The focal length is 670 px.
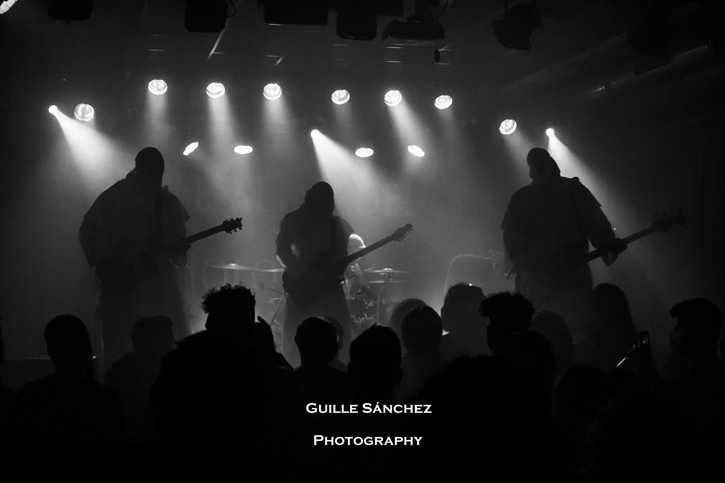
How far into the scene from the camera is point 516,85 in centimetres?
1054

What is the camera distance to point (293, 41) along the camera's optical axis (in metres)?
9.71

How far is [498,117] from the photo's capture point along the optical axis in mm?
11273

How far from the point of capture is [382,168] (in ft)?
41.8

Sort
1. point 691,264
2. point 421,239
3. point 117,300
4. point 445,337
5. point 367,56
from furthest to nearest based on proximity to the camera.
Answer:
point 421,239 → point 367,56 → point 691,264 → point 117,300 → point 445,337

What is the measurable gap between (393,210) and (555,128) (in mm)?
3569

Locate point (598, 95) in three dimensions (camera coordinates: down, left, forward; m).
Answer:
(-1.92, -3.11, 8.86)

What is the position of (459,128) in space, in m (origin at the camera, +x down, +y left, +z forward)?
(-2.01, -1.73, 11.95)

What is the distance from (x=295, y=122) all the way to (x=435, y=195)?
121 inches

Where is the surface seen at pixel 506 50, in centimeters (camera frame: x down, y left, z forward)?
(-284, -214, 997)

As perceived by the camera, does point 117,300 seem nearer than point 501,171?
Yes

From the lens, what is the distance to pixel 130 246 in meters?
5.45

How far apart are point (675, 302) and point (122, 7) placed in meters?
8.11

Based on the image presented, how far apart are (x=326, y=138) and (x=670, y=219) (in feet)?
23.1

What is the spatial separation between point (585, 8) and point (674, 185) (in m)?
2.79

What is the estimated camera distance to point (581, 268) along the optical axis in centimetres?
582

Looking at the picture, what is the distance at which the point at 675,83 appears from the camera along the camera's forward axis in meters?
7.67

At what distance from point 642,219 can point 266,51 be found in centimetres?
605

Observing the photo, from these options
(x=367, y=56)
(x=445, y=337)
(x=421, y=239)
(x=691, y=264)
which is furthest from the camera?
(x=421, y=239)

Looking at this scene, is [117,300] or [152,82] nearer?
[117,300]

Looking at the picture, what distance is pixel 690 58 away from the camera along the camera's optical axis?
6.98 meters

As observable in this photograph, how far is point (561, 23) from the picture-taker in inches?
331

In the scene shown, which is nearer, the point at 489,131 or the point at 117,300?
the point at 117,300
